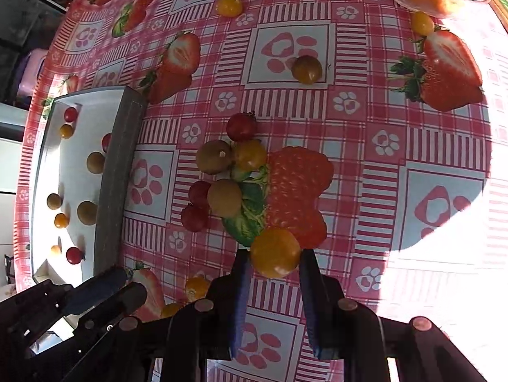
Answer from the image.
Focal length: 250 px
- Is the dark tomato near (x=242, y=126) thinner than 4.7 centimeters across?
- yes
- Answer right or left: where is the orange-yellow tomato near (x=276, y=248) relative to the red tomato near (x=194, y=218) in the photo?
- right
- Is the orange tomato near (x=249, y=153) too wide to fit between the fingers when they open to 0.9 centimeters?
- yes
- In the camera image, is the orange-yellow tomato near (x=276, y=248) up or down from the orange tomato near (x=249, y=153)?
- down
